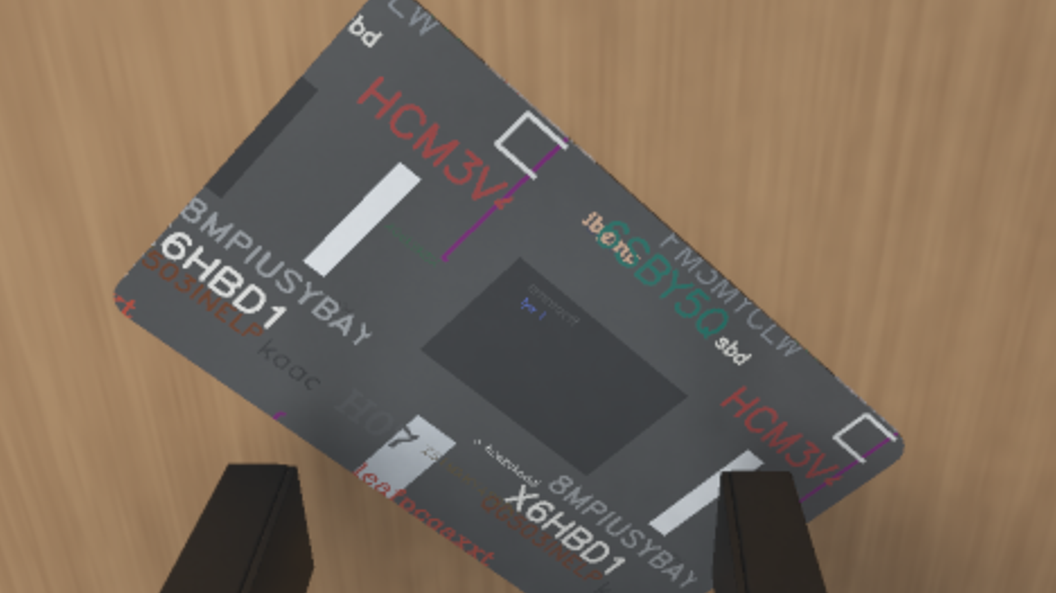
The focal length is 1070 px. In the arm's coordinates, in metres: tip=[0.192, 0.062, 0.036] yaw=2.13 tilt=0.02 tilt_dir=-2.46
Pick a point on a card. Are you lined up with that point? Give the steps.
Card: at (493, 330)
Spot straight below the gripper: (519, 442)
Error right in the picture ≈ -0.002 m
Error up in the picture ≈ 0.017 m
Picture right, in the arm's axes = (cos(yaw), sin(yaw)) = (cos(2.13), sin(2.13)) = (-0.531, 0.848)
Picture up, in the arm's axes = (-sin(yaw), cos(yaw)) = (-0.848, -0.531)
Move = error right × picture right + error up × picture up = -0.002 × (-0.531, 0.848) + 0.017 × (-0.848, -0.531) = (-0.013, -0.011) m
New position = tip + move = (0.192, 0.062) + (-0.013, -0.011) = (0.179, 0.051) m
Length of the move = √((-0.013)² + (-0.011)²) = 0.017 m
Lined up (within 0.02 m)? 0.017 < 0.02, so yes
